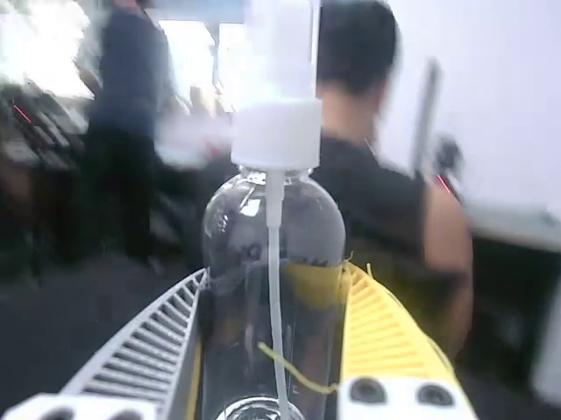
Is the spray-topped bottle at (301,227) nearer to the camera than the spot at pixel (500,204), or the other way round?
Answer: The spray-topped bottle at (301,227) is in front.
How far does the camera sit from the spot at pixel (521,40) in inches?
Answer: The camera is 68 inches from the spot at pixel (521,40).
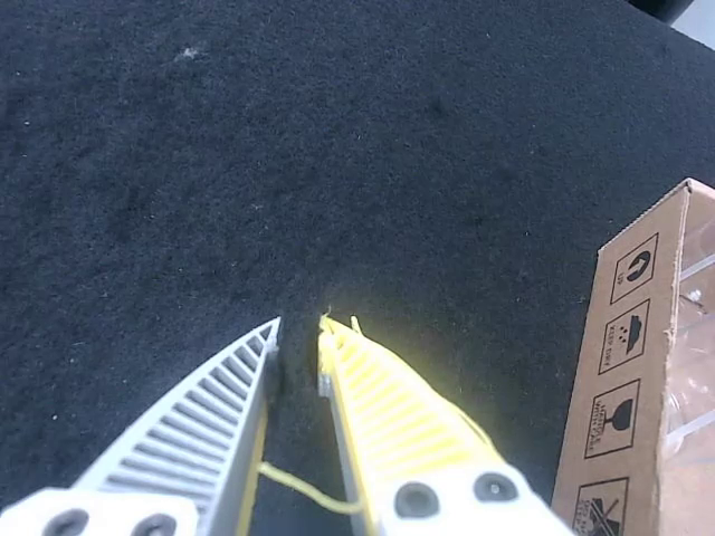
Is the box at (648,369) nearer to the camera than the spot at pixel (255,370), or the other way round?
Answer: The spot at pixel (255,370) is in front.
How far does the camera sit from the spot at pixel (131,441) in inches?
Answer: The camera is 4 inches from the spot at pixel (131,441).
